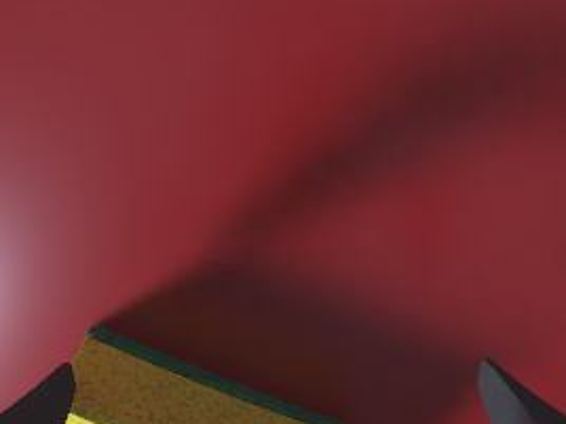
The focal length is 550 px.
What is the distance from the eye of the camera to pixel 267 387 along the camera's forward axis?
0.174 metres

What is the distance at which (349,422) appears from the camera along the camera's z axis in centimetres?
18.0

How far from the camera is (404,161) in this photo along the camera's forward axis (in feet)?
0.474

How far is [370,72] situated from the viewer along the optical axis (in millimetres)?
136

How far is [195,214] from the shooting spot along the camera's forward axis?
15.1cm

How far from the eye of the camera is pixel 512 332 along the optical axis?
0.542ft

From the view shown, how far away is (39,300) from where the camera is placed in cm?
16.2
